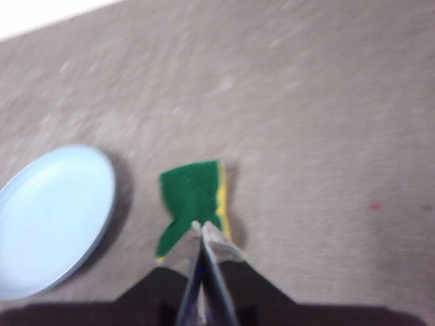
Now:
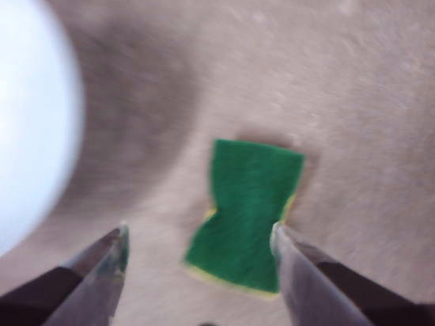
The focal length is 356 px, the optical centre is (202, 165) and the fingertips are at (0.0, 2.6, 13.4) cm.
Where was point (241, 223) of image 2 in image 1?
[189, 214]
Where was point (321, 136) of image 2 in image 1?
[234, 156]
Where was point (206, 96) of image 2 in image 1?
[153, 162]
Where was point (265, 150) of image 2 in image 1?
[192, 166]
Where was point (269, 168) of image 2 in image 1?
[198, 174]
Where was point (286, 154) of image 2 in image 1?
[207, 163]
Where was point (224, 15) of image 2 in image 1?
[155, 116]
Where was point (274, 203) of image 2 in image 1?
[208, 195]
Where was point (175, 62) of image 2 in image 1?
[131, 151]
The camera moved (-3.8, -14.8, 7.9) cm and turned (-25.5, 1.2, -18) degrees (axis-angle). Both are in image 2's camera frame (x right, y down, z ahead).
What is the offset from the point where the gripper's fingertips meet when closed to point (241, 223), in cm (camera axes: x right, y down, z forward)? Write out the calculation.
Same point in image 1: (189, 214)
Lens distortion: small
Corrected for the turn = (189, 214) rotated by (25.5, -1.2, 18) degrees = (192, 46)
Parallax in y = 46 - 223 = -177 px
Pixels from centre = 46 - 165 = -119 px
Depth = (focal length * move down - pixels from centre * move ahead) / parallax = (356 * (-14.8) - (-119) * 7.9) / (-177) = (-5268.8 - (-940.1)) / (-177) = -4328.7 / (-177) = 24.5 cm
Right of the camera = (x - centre x) * depth / focal length = (241 - 202) * 24.5 / 356 = 2.7 cm
Down from the camera = (y - centre y) * depth / focal length = (223 - 165) * 24.5 / 356 = 4.0 cm
Offset = (right, down, depth) - fingertips = (2.7, 4.0, 24.5) - (0.0, 2.6, 13.4) = (2.7, 1.4, 11.1) cm
Between the fingers? no
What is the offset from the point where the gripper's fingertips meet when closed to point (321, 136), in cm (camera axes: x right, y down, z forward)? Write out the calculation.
Same point in image 1: (234, 156)
Lens distortion: small
Corrected for the turn = (234, 156) rotated by (25.5, -1.2, 18) degrees = (258, -2)
Parallax in y = -2 - 136 = -138 px
Pixels from centre = -2 - 165 = -167 px
Depth = (focal length * move down - pixels from centre * move ahead) / parallax = (356 * (-14.8) - (-167) * 7.9) / (-138) = (-5268.8 - (-1319.3)) / (-138) = -3949.5 / (-138) = 28.6 cm
Right of the camera = (x - centre x) * depth / focal length = (321 - 202) * 28.6 / 356 = 9.6 cm
Down from the camera = (y - centre y) * depth / focal length = (136 - 165) * 28.6 / 356 = -2.3 cm
Offset = (right, down, depth) - fingertips = (9.6, -2.3, 28.6) - (0.0, 2.6, 13.4) = (9.6, -4.9, 15.2) cm
Between the fingers? no
